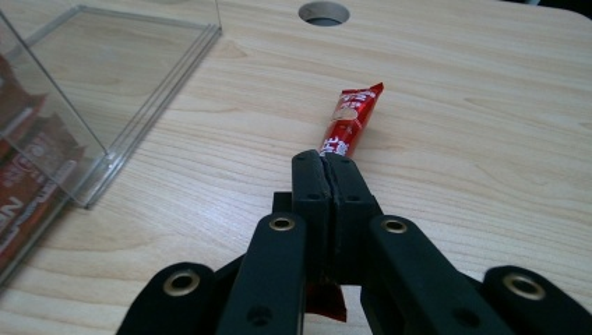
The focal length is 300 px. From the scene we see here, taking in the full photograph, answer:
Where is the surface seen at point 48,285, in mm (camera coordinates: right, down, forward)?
(-115, 55, 140)

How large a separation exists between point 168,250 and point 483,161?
0.626 feet

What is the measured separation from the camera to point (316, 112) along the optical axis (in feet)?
0.694

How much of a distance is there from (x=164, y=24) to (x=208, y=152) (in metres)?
0.162

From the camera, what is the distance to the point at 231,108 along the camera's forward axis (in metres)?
0.213

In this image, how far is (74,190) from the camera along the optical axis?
0.152 m

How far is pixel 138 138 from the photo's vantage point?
0.193m

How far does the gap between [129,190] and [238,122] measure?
0.257ft

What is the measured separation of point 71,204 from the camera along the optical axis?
0.541ft

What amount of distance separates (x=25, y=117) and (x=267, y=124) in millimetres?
122

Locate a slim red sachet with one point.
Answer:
(352, 122)

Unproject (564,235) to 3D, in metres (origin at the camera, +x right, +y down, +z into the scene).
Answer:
(0.143, 0.036, 0.160)

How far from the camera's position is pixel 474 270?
0.149 meters

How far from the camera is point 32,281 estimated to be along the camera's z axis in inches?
5.56

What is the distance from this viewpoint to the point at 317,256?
81mm

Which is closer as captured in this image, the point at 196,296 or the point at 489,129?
the point at 196,296

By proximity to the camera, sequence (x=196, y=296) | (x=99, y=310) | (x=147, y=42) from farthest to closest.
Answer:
(x=147, y=42), (x=99, y=310), (x=196, y=296)

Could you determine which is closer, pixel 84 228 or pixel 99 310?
pixel 99 310
